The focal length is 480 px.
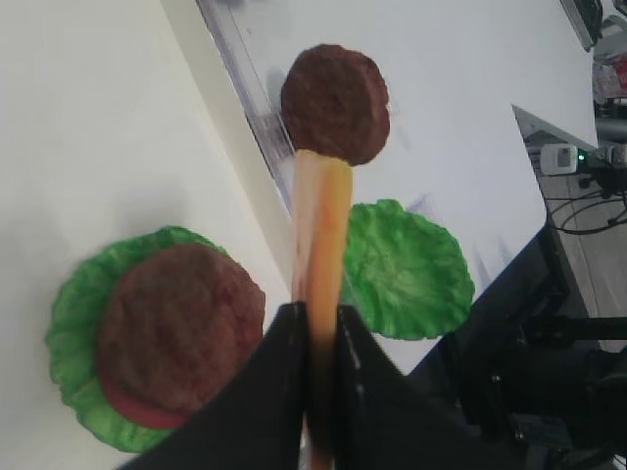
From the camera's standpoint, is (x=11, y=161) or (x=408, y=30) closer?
(x=11, y=161)

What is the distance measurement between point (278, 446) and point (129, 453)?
9.18 inches

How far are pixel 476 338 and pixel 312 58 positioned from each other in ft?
1.18

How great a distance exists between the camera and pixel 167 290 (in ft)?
0.78

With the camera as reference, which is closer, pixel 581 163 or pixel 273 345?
pixel 273 345

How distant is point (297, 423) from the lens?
0.294 feet

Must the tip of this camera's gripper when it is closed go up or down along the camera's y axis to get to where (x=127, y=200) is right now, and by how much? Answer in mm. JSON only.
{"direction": "up", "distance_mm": 35}

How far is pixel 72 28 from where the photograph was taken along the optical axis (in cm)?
27.7

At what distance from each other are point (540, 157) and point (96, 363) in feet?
3.82

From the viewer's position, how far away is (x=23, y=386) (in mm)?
232

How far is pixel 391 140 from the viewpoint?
457 millimetres

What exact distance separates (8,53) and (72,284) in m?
0.13

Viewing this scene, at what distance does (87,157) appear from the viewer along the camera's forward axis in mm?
270

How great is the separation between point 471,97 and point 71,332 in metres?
0.49

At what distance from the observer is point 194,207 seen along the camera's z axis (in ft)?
1.00

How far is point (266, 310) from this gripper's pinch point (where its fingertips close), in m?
0.21

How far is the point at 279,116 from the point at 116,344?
0.20 meters

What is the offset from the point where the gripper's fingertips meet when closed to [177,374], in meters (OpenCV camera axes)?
(-0.068, 0.051, 0.114)

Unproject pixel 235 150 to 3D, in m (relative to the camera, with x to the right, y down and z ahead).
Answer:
(-0.054, -0.043, 0.329)

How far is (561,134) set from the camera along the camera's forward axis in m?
0.90

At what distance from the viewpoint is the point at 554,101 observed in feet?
2.85

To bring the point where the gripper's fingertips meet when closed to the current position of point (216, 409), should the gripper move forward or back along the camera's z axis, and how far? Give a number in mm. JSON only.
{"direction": "back", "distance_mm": 48}

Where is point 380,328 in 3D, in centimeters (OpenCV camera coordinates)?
(5.2, 9.1, 37.8)

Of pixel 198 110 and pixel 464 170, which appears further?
pixel 464 170

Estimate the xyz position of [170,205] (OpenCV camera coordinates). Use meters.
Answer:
(-0.088, -0.005, 0.296)

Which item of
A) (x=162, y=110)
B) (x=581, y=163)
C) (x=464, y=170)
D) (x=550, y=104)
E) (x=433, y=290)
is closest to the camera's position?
(x=162, y=110)

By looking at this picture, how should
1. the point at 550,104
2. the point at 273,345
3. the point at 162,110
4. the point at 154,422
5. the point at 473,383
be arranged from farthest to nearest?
1. the point at 550,104
2. the point at 473,383
3. the point at 162,110
4. the point at 154,422
5. the point at 273,345
